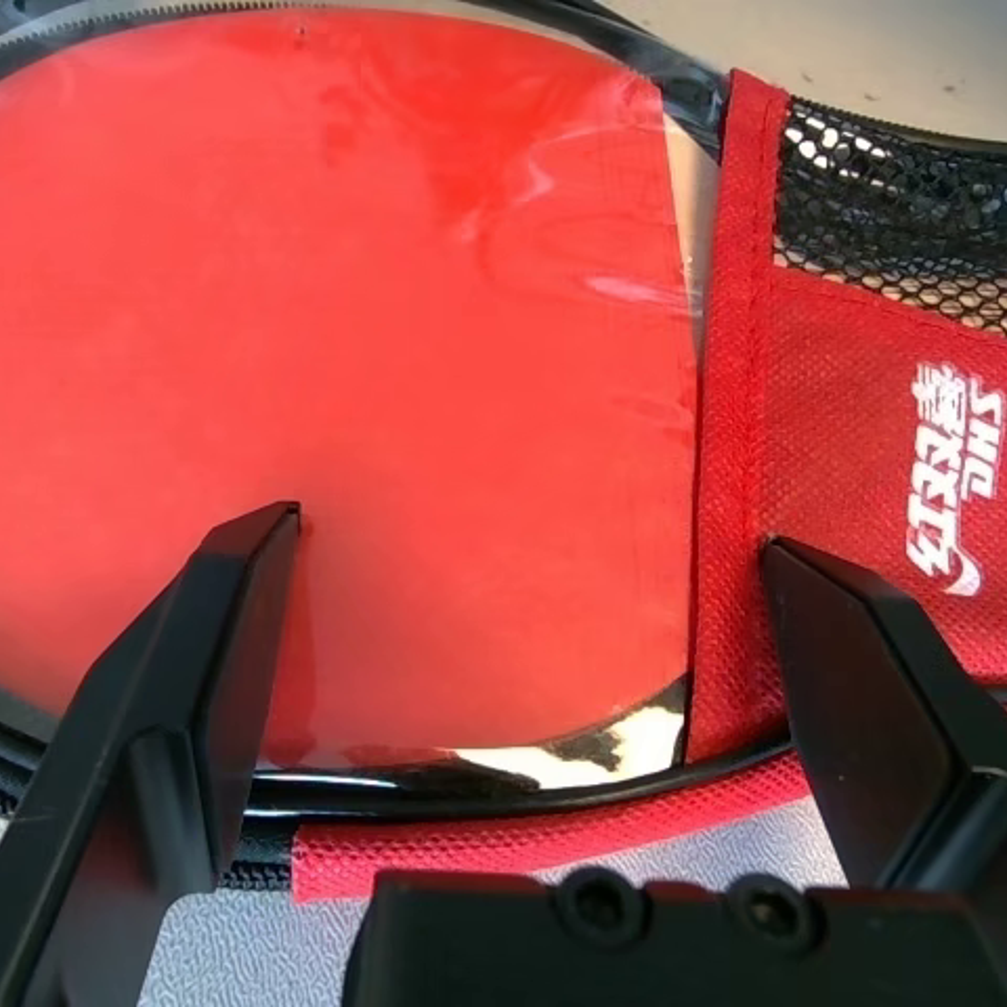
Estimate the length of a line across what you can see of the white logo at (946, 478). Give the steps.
Physical size ≈ 1.4 cm
Edges: (911, 477), (995, 481)
Apparent size = √((995 - 911)² + (481 - 477)²) = 84 px
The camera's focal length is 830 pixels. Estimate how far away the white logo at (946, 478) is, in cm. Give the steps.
Depth = focal length · physical size / apparent size = 830 · 1.4 / 84 = 13.8 cm
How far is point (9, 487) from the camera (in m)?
0.122
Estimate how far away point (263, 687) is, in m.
0.102
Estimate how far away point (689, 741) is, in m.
0.116
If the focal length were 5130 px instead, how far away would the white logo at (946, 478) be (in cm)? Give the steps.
Depth = focal length · physical size / apparent size = 5130 · 1.4 / 84 = 85.5 cm
